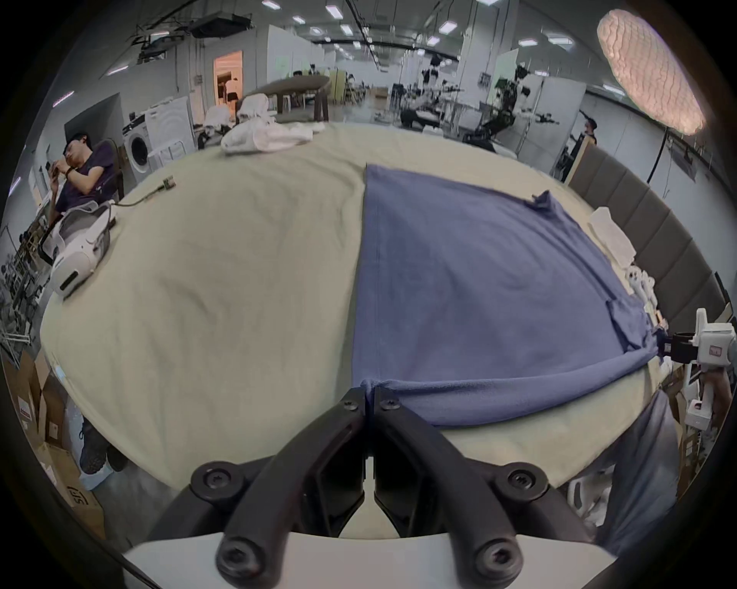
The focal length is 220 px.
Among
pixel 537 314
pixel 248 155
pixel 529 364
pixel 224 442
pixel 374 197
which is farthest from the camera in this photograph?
pixel 248 155

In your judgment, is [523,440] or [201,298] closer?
[523,440]

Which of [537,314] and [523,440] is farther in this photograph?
[537,314]

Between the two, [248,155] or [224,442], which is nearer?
[224,442]

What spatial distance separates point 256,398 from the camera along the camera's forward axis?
0.142 metres

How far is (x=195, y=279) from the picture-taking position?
19.9cm

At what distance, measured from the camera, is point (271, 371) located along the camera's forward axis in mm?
157

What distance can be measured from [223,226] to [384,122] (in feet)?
14.368

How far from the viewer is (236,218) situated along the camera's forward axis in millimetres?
269

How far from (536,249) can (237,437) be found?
0.473 metres

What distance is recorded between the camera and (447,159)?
1.760 feet

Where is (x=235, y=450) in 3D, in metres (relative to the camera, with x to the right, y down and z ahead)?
(-0.099, 0.116, 0.115)

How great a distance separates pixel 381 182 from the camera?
1.179 ft

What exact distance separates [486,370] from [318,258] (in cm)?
20.4

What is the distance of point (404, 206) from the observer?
12.47 inches

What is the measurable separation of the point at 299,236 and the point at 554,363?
0.333m

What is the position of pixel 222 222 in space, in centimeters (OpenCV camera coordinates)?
(-21.4, -10.5, 26.1)

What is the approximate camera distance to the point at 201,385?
0.451 ft

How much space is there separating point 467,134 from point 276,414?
3190 millimetres

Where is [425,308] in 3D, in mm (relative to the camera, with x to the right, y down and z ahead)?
(54, 13, 203)

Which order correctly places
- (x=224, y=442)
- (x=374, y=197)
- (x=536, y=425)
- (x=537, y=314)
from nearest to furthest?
1. (x=224, y=442)
2. (x=536, y=425)
3. (x=537, y=314)
4. (x=374, y=197)

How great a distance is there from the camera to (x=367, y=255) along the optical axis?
242 mm

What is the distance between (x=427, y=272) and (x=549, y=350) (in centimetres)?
17.2
